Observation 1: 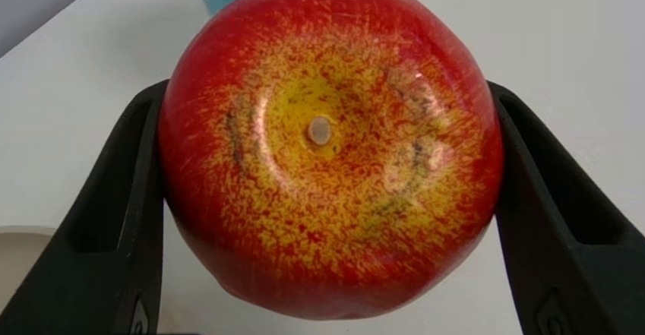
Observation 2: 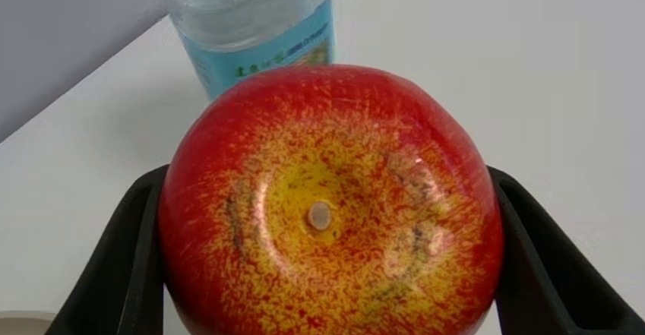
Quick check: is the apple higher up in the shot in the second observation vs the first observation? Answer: no
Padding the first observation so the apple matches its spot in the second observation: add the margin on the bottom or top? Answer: top
